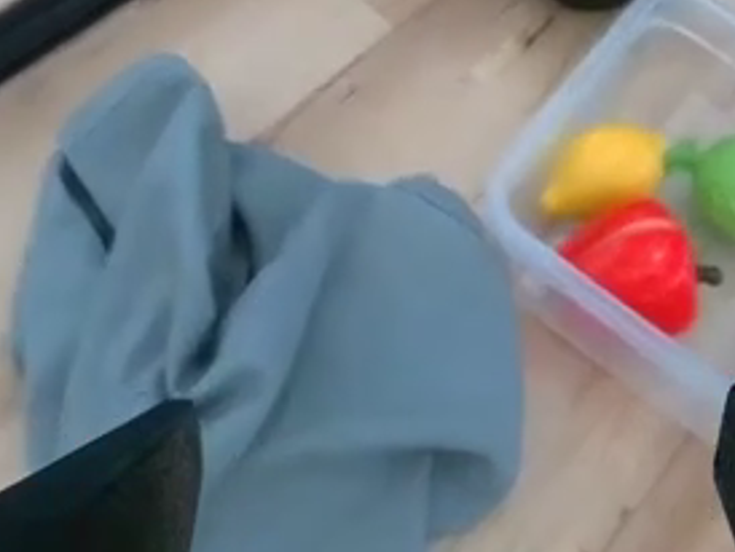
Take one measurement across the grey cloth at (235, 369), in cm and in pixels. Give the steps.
Actual span ~ 19.9 cm
Endpoints: (24, 268), (503, 497)
Span in pixels = sqrt((503 - 24)**2 + (497 - 268)**2) = 531 px
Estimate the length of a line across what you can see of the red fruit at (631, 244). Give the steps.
Actual span ~ 5.1 cm
Endpoints: (595, 217), (698, 296)
Span in pixels = sqrt((698 - 595)**2 + (296 - 217)**2) = 130 px
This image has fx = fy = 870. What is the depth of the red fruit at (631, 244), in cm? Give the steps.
Distance from the camera = focal length * actual span / span in pixels = 870 * 5.1 / 130 = 34.1 cm
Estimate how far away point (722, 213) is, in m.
0.390
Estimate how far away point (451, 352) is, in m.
0.319
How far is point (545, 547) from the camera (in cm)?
34.2
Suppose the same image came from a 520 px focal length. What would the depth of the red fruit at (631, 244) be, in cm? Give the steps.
Distance from the camera = focal length * actual span / span in pixels = 520 * 5.1 / 130 = 20.4 cm
